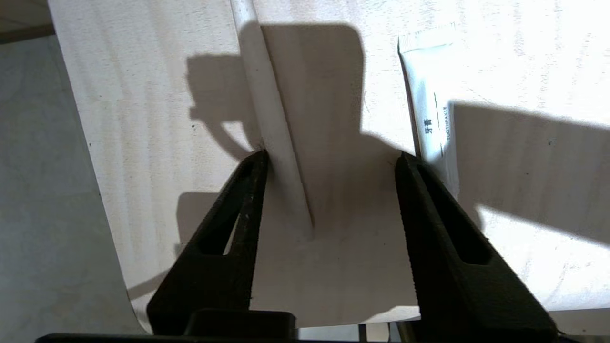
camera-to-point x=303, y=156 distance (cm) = 13
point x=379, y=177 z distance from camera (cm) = 13
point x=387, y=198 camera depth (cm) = 13
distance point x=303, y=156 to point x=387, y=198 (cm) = 4
